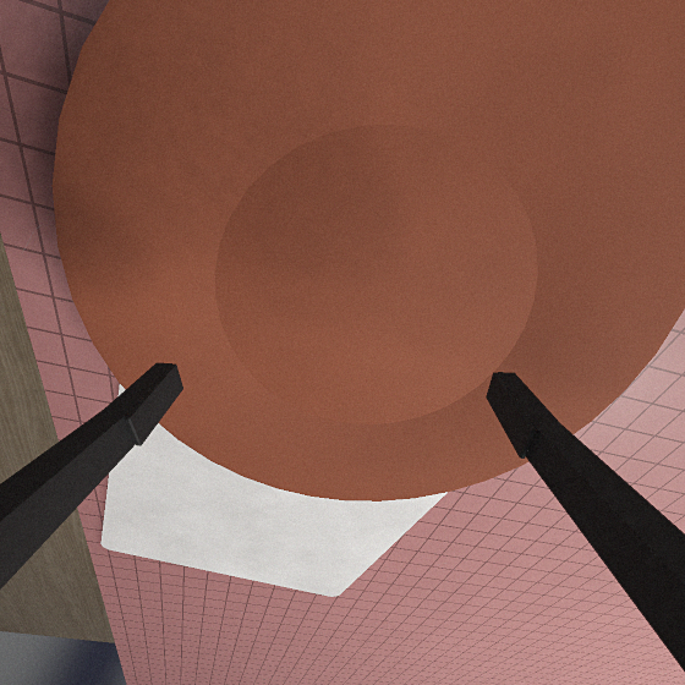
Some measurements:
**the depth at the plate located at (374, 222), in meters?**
About 0.136 m.

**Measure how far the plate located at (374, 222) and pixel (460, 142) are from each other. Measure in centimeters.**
About 4.2 cm.

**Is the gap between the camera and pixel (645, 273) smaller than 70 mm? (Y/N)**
N.

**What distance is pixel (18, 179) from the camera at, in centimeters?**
About 13.5 cm.

